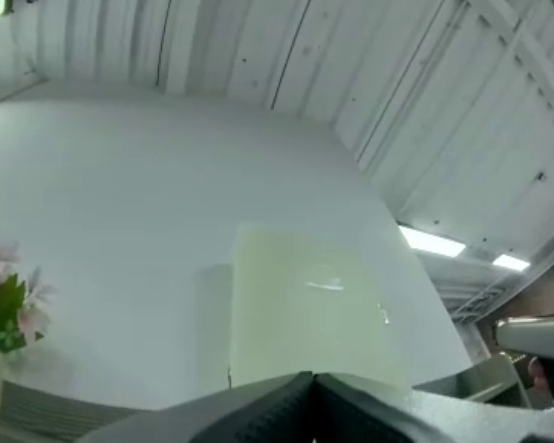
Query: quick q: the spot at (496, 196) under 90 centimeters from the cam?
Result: no
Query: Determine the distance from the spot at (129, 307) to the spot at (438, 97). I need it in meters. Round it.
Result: Just about 2.18 meters.
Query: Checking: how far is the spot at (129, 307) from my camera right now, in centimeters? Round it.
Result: Depth: 31 centimeters.
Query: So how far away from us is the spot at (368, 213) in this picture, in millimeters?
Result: Close to 753 millimeters.
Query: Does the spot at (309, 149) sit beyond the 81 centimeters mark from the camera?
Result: yes
